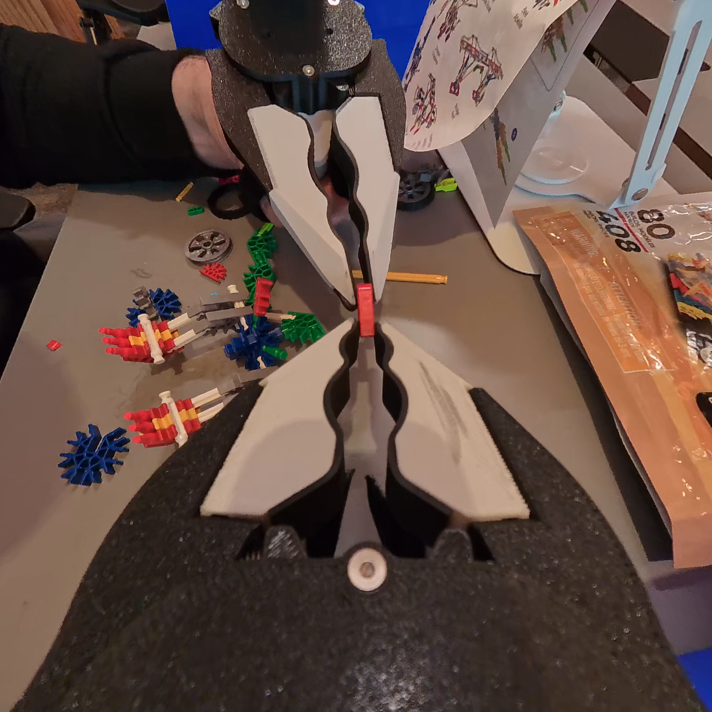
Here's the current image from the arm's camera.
Query: Under 0.2 metres from the camera, the grey wheel at (x=208, y=246)?
Result: No.
Query: Give me the depth of pixel (x=287, y=293).
Result: 0.260 metres.
Query: How far is the grey wheel at (x=208, y=246) from the yellow rod at (x=414, y=277)?
Result: 0.175 metres.
Query: What distance is there between pixel (x=105, y=239) and pixel (x=276, y=200)?
Result: 0.244 metres.
Query: Is pixel (x=305, y=177) more remote from the camera than the yellow rod at (x=414, y=277)?
Result: No.
Query: How far off is pixel (x=211, y=319) from whoever took this picture?
Result: 0.206 metres.
